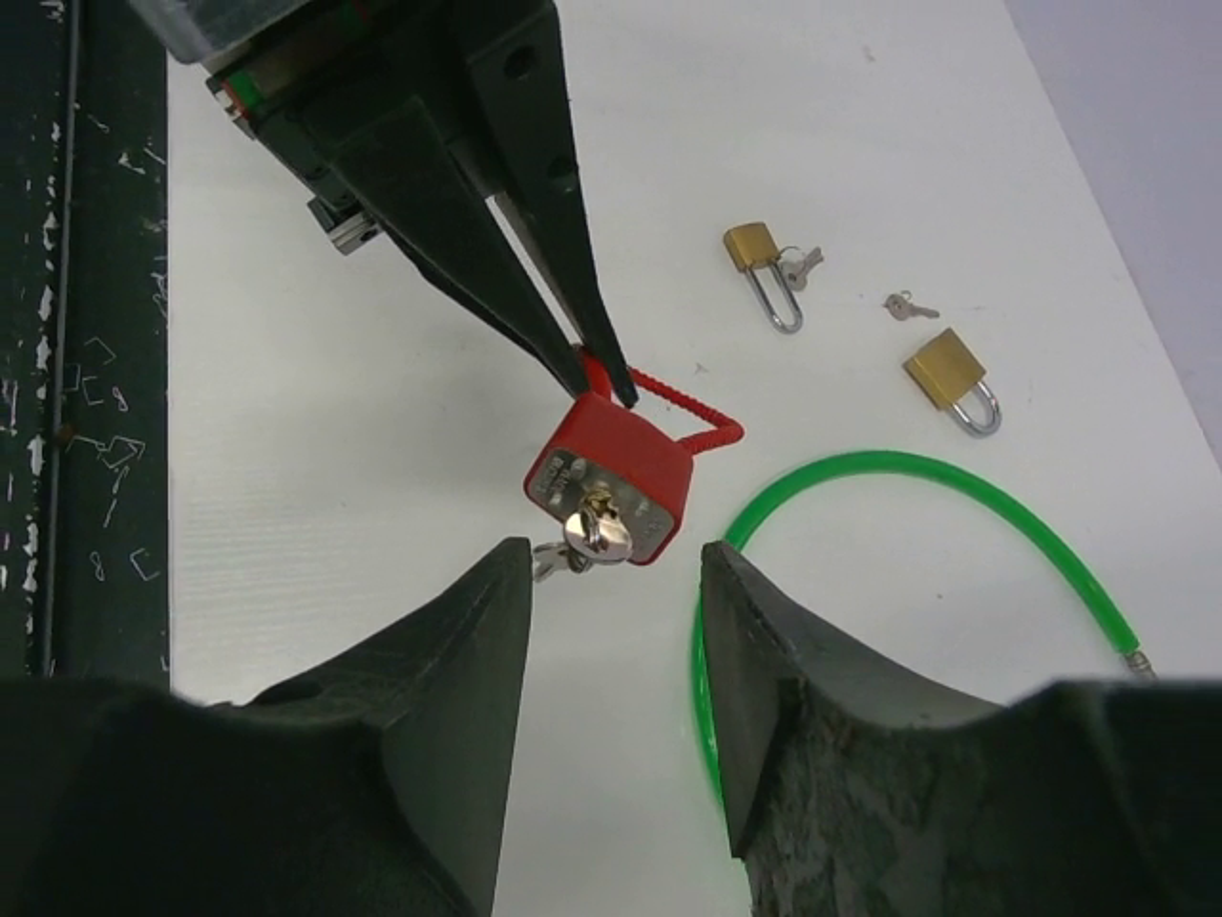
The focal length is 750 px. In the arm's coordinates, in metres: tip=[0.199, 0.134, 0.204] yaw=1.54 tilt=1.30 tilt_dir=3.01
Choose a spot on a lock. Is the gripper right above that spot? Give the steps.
Lock: pixel (604, 449)
Spot straight below the gripper: (604, 568)
Error right in the picture ≈ -0.001 m
Error up in the picture ≈ 0.026 m
Picture right, in the arm's axes = (cos(yaw), sin(yaw)) = (cos(1.54), sin(1.54)) = (0.031, 1.000)
Picture up, in the arm's axes = (-sin(yaw), cos(yaw)) = (-1.000, 0.031)
Move = error right × picture right + error up × picture up = -0.001 × (0.031, 1.000) + 0.026 × (-1.000, 0.031) = (-0.026, 0.000) m
Target = tip + move = (0.199, 0.134) + (-0.026, 0.000) = (0.173, 0.134) m
Distance to move = √((-0.026)² + 0.000²) = 0.026 m
Lined up (within 0.02 m)? 0.026 ≥ 0.02, so no
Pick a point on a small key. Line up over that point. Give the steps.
Small key: pixel (902, 306)
Spot straight below the gripper: (604, 568)
Error right in the picture ≈ 0.271 m
Error up in the picture ≈ 0.255 m
Picture right, in the arm's axes = (cos(yaw), sin(yaw)) = (cos(1.54), sin(1.54)) = (0.031, 1.000)
Picture up, in the arm's axes = (-sin(yaw), cos(yaw)) = (-1.000, 0.031)
Move = error right × picture right + error up × picture up = 0.271 × (0.031, 1.000) + 0.255 × (-1.000, 0.031) = (-0.247, 0.279) m
Target = tip + move = (0.199, 0.134) + (-0.247, 0.279) = (-0.048, 0.413) m
Distance to move = √((-0.247)² + 0.279²) = 0.373 m
Lined up already (within 0.02 m)? 0.373 ≥ 0.02, so no
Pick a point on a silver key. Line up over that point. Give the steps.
Silver key: pixel (799, 266)
Spot straight below the gripper: (604, 568)
Error right in the picture ≈ 0.189 m
Error up in the picture ≈ 0.264 m
Picture right, in the arm's axes = (cos(yaw), sin(yaw)) = (cos(1.54), sin(1.54)) = (0.031, 1.000)
Picture up, in the arm's axes = (-sin(yaw), cos(yaw)) = (-1.000, 0.031)
Move = error right × picture right + error up × picture up = 0.189 × (0.031, 1.000) + 0.264 × (-1.000, 0.031) = (-0.258, 0.197) m
Target = tip + move = (0.199, 0.134) + (-0.258, 0.197) = (-0.059, 0.331) m
Distance to move = √((-0.258)² + 0.197²) = 0.325 m
Lined up already (within 0.02 m)? 0.325 ≥ 0.02, so no
